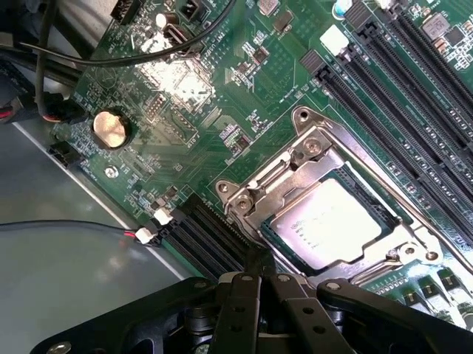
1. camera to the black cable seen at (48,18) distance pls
5 inches
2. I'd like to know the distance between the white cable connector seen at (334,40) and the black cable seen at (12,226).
6 inches
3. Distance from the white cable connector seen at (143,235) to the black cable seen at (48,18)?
5 inches
